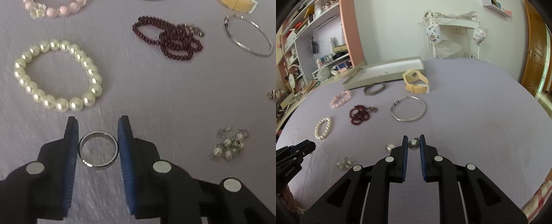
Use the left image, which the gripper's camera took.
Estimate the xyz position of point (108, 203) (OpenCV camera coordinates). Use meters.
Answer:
(-0.015, 0.055, 0.129)

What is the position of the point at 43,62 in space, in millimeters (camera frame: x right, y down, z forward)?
(-78, -39, 177)

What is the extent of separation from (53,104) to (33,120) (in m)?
0.018

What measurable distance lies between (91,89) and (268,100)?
0.162 metres

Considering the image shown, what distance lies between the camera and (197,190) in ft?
0.248

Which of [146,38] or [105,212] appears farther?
[146,38]

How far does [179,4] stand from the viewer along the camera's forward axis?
26.4 cm

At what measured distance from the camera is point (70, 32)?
20.3cm

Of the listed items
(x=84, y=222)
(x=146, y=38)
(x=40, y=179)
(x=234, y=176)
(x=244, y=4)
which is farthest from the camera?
(x=244, y=4)

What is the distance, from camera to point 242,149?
164 mm

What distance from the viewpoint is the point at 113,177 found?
13.8 centimetres

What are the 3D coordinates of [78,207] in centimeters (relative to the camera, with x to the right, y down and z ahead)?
(-3.1, 5.7, 12.4)

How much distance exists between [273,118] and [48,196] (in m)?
0.192

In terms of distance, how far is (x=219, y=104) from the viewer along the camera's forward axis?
0.605 ft

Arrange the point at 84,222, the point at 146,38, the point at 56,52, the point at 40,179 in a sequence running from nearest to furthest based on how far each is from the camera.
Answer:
the point at 40,179 < the point at 84,222 < the point at 56,52 < the point at 146,38

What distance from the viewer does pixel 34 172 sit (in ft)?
0.244

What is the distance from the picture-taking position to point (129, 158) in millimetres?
91

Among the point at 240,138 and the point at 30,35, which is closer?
the point at 240,138

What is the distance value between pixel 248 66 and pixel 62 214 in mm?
218

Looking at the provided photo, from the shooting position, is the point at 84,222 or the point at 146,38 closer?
the point at 84,222

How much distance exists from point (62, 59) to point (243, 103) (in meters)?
0.160

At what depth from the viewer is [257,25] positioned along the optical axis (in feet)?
0.897

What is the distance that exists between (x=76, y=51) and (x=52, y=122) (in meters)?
0.066
